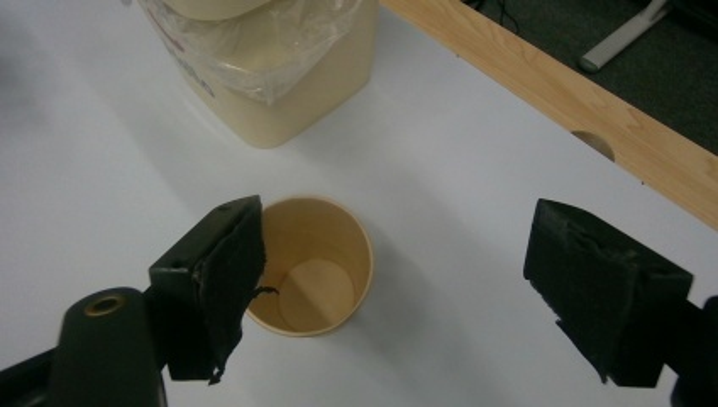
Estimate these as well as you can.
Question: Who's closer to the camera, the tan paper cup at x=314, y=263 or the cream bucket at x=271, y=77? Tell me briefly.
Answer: That would be the cream bucket.

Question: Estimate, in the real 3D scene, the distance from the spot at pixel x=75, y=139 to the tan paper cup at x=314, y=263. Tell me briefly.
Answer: 0.241 m or so.

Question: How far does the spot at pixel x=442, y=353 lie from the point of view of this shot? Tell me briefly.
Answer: Around 0.242 m.

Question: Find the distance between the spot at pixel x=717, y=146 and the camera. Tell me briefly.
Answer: 1.122 m, roughly.

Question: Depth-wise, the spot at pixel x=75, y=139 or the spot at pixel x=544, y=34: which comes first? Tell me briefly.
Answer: the spot at pixel x=75, y=139

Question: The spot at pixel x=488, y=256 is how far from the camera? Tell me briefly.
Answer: It's 0.273 m away.

